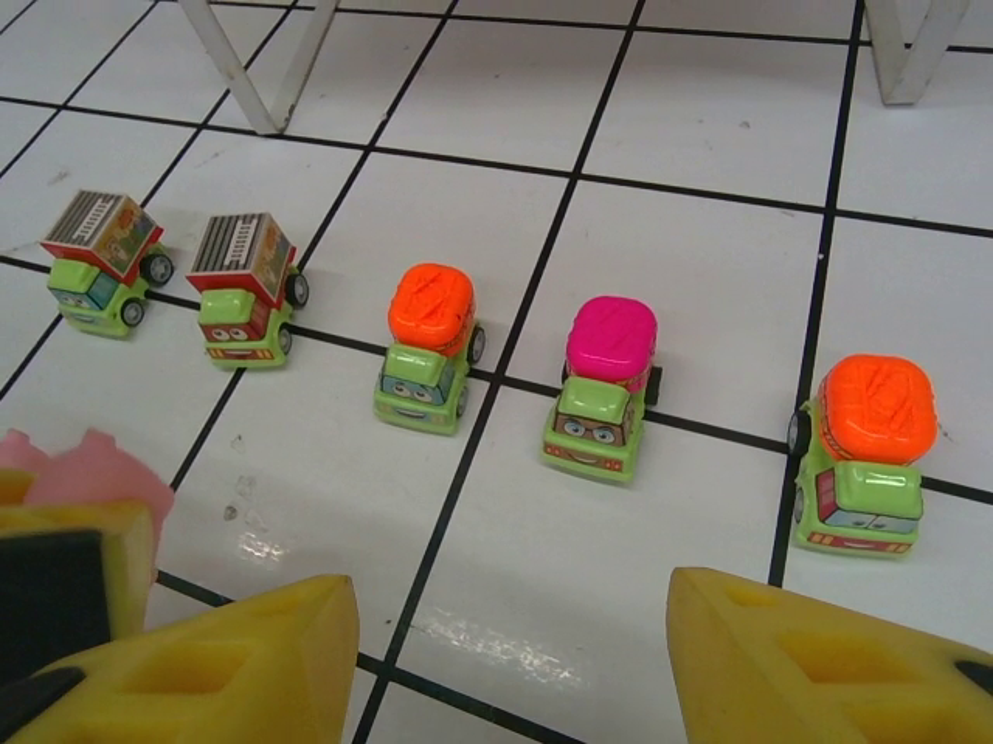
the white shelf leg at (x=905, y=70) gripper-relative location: 16 cm right, 7 cm up, 20 cm forward
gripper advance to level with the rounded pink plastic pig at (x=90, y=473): 5 cm
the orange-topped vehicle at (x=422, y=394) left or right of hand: left
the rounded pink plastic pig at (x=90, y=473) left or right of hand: left
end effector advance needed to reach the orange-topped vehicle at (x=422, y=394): 11 cm
